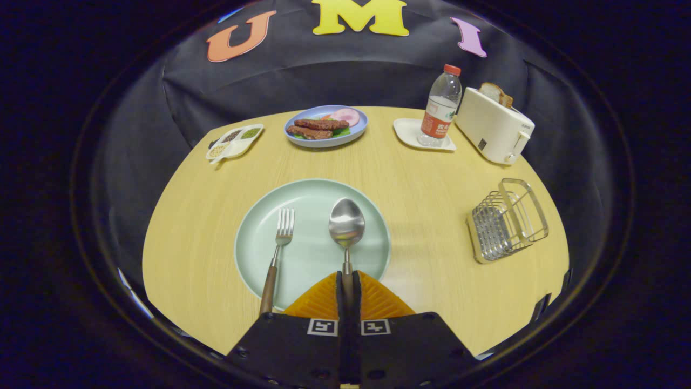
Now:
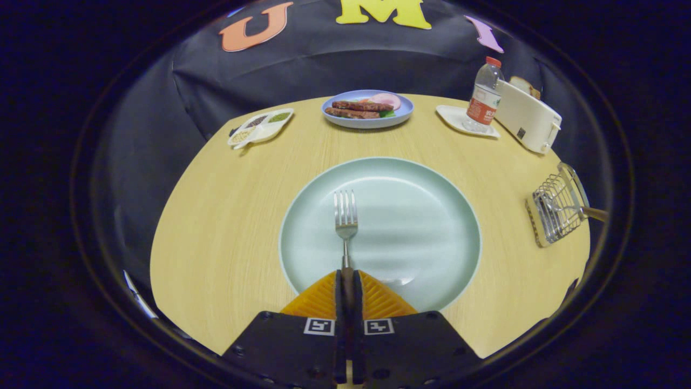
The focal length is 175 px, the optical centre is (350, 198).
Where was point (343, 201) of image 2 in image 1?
[285, 216]
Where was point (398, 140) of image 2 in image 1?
[345, 158]
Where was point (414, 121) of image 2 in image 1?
[367, 137]
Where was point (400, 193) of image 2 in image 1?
[331, 209]
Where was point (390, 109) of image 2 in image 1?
[344, 127]
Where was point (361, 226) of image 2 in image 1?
[296, 237]
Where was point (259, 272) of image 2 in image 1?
[225, 267]
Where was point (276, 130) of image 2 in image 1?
[246, 147]
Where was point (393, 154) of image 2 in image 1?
[337, 173]
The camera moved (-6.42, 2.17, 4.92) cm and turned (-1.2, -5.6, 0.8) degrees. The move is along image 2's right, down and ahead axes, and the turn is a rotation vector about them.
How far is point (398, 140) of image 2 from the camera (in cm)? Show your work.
In image 1: (345, 158)
Lens distortion: too large to triangulate
Depth ≈ 29.0 cm
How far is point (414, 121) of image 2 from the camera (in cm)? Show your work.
In image 1: (367, 137)
Lens distortion: too large to triangulate
Depth ≈ 33.4 cm
